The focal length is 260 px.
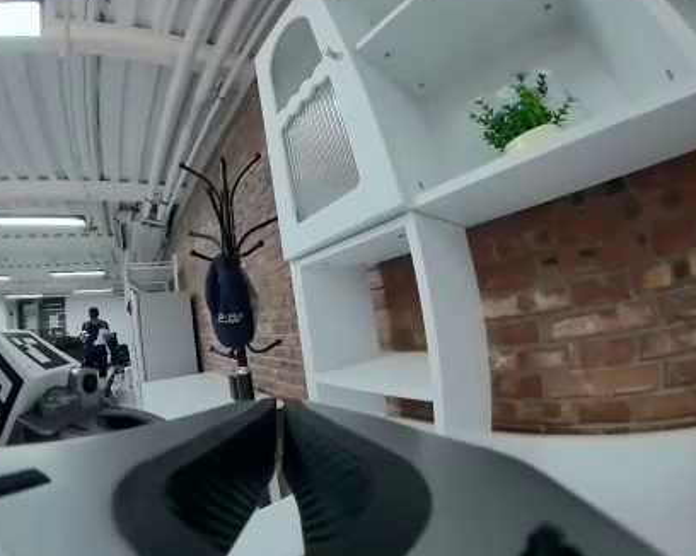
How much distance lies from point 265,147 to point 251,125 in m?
0.278

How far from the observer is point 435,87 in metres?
0.518

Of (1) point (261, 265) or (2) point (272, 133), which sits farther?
(1) point (261, 265)

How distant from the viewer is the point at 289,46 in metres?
0.507

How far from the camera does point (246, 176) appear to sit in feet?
4.447

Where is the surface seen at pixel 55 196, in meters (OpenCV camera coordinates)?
(-3.170, -0.939, 1.605)

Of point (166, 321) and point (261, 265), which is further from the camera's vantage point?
point (166, 321)

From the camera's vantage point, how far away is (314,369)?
0.515m

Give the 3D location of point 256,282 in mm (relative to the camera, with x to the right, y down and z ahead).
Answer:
(-480, 24, 1304)

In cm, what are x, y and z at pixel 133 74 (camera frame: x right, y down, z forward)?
(-140.9, -149.3, 110.2)

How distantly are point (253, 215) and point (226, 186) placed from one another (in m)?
0.492

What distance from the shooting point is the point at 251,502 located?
0.077m

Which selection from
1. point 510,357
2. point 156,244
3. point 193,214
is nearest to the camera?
point 510,357

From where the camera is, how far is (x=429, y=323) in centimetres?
34.6

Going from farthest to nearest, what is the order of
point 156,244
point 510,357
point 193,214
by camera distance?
point 156,244
point 193,214
point 510,357

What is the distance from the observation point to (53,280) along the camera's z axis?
2.740 meters

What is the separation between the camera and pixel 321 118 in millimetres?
453

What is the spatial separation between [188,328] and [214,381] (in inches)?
31.87

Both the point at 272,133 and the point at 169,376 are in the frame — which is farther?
the point at 169,376

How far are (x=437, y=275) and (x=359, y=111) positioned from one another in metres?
0.279

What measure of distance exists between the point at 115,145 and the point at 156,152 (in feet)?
2.533

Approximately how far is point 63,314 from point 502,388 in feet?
20.158

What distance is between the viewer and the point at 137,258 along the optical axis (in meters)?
3.730
